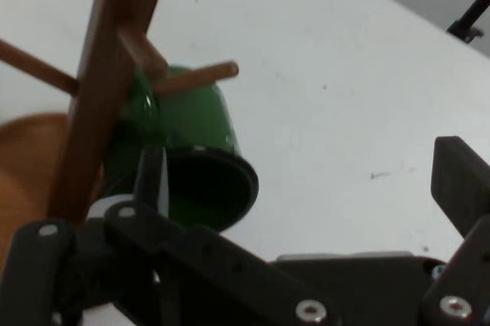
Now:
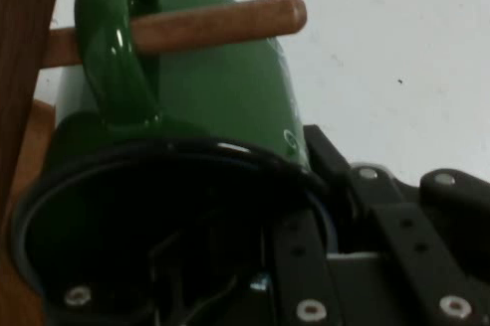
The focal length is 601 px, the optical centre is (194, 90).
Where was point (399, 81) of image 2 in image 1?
[324, 87]
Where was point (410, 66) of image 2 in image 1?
[332, 76]
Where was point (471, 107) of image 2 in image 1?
[376, 102]
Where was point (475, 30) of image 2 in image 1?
[380, 46]
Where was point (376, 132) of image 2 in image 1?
[309, 123]
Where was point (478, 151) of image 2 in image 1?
[380, 131]
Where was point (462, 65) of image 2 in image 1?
[370, 72]
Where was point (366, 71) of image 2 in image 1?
[301, 82]
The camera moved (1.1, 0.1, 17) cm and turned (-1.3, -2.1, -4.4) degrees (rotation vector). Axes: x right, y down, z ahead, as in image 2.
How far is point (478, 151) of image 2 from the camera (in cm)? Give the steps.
In image 1: (380, 131)
Lens distortion: small
Corrected for the turn = (380, 131) rotated by (1.3, 2.1, 4.4) degrees = (401, 133)
Parallax in x = 401 - 478 = -77 px
Pixels from centre = 401 - 194 = 207 px
Depth = (focal length × move right - pixels from centre × move ahead) / parallax = (601 × 1.1 - 207 × 17) / (-77) = (661.1 - 3519) / (-77) = -2857.9 / (-77) = 37.1 cm
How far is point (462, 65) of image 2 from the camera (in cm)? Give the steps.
In image 1: (370, 72)
Lens distortion: small
Corrected for the turn = (370, 72) rotated by (1.3, 2.1, 4.4) degrees = (396, 73)
Parallax in x = 396 - 462 = -66 px
Pixels from centre = 396 - 194 = 202 px
Depth = (focal length × move right - pixels from centre × move ahead) / parallax = (601 × 1.1 - 202 × 17) / (-66) = (661.1 - 3434) / (-66) = -2772.9 / (-66) = 42.0 cm
